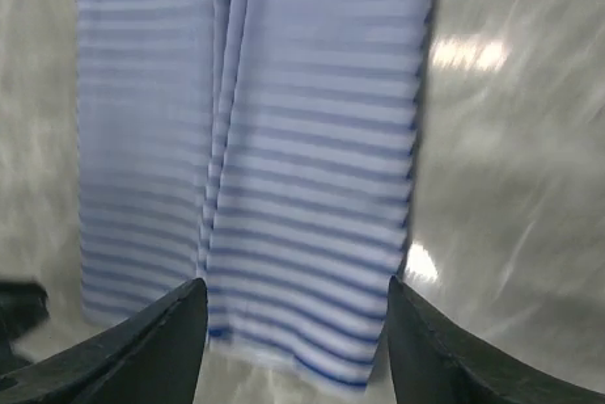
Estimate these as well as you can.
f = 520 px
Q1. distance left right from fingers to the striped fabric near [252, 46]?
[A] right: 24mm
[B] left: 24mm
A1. B

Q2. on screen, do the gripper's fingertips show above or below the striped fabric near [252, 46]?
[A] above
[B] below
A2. B

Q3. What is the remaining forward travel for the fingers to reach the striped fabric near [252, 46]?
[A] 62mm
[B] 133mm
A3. B

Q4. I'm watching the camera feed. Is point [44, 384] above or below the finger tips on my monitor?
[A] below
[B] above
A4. A

